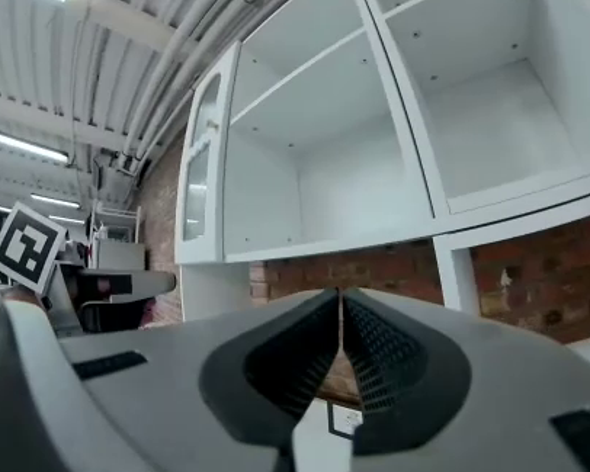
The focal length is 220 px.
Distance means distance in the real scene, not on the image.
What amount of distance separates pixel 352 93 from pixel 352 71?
0.065 meters

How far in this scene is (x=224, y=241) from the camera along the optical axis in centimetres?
47.6

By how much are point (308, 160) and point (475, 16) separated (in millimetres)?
547

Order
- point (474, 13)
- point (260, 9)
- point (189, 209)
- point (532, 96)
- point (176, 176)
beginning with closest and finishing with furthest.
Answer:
point (474, 13) < point (532, 96) < point (189, 209) < point (260, 9) < point (176, 176)

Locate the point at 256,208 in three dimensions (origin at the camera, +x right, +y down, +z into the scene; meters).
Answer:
(-0.096, -0.066, 0.545)

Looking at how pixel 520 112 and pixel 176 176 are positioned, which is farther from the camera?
pixel 176 176

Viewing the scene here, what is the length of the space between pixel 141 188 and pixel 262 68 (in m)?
3.713

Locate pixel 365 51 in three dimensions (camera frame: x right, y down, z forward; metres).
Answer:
(0.109, -0.311, 0.274)

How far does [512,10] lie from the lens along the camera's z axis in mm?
117

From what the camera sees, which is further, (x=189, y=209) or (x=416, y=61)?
(x=189, y=209)

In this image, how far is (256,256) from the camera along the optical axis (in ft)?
1.295

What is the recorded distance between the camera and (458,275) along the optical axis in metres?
0.193

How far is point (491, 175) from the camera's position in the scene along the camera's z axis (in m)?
0.301

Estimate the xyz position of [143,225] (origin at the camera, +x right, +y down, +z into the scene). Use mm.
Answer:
(-2097, -55, 2880)

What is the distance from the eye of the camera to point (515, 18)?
0.126 metres

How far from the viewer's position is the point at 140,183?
3.432 metres

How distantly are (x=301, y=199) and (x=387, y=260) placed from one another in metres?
0.304

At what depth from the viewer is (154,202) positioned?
2437mm

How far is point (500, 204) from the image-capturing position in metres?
0.143

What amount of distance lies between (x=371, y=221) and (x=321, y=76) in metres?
0.343

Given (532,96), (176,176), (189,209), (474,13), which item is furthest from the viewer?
(176,176)

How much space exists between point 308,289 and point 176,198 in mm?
1558

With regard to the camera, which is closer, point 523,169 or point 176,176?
point 523,169
